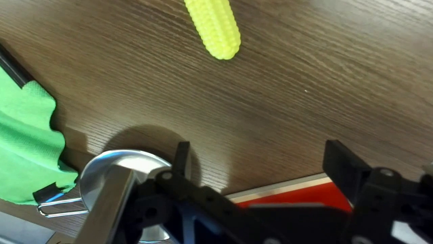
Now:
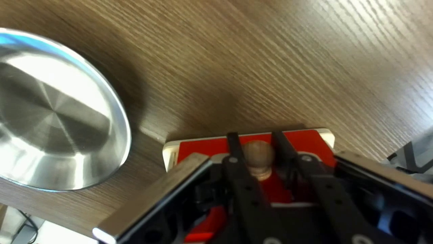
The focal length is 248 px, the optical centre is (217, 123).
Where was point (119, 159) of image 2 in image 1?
hidden
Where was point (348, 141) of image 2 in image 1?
hidden
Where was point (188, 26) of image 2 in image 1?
[217, 120]
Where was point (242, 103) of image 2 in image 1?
[268, 161]
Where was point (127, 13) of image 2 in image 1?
[178, 121]
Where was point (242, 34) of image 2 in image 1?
[254, 117]
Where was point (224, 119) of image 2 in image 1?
[258, 174]
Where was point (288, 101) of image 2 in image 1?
[303, 153]
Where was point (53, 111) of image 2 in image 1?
hidden
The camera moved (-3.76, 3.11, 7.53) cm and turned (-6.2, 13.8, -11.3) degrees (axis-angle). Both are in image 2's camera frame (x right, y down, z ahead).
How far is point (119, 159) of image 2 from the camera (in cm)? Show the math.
Same point in image 1: hidden, so can't triangulate
Estimated depth ≈ 20.3 cm
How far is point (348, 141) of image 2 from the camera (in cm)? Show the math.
Same point in image 1: hidden, so can't triangulate
Estimated depth ≈ 22.1 cm
